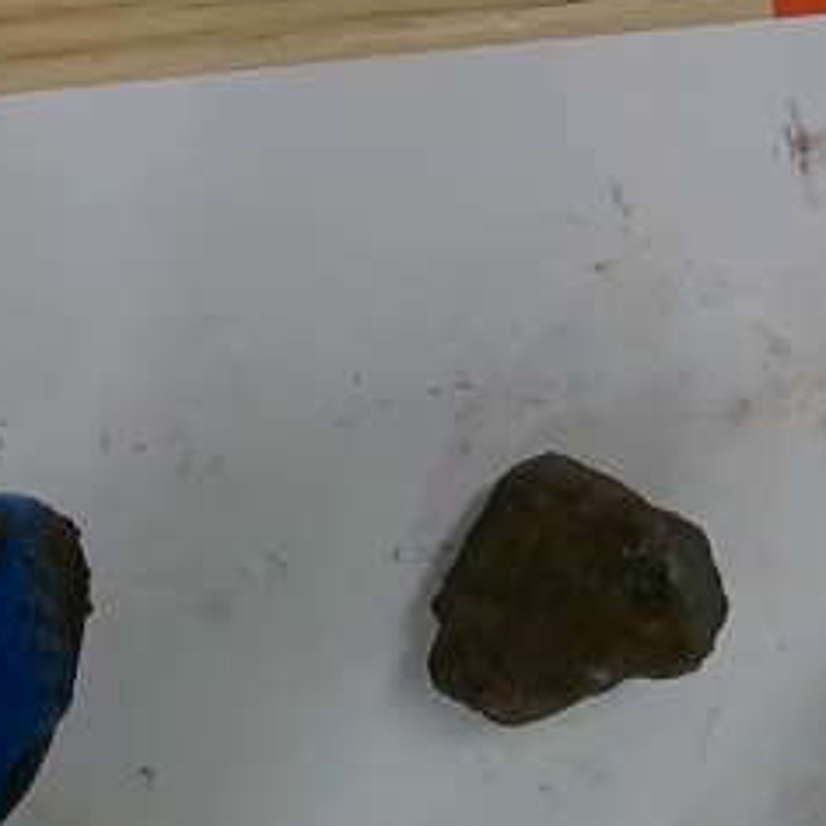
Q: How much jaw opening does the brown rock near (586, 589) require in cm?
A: roughly 2.5 cm
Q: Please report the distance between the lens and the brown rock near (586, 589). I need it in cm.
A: roughly 12.6 cm
